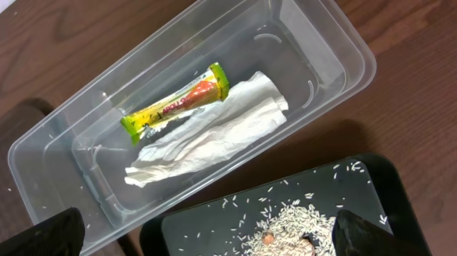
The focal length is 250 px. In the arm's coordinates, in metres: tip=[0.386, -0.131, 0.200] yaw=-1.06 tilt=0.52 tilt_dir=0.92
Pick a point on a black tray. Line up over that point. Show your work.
Black tray: pixel (367, 191)
Spot straight below the gripper: (245, 175)
Error right in the picture ≈ 0.130 m
Error up in the picture ≈ -0.013 m
Picture right, in the arm's axes = (cos(yaw), sin(yaw)) = (cos(-1.06), sin(-1.06)) = (0.489, -0.872)
Picture up, in the arm's axes = (-sin(yaw), cos(yaw)) = (0.872, 0.489)
Move = error right * picture right + error up * picture up = 0.130 * (0.489, -0.872) + (-0.013) * (0.872, 0.489) = (0.052, -0.120) m
New position = tip + move = (0.386, -0.131) + (0.052, -0.120) = (0.438, -0.251) m
Length of the move = sqrt(0.052^2 + (-0.120)^2) = 0.131 m
Lined up before the move (within 0.02 m)? 0.131 >= 0.02, so no
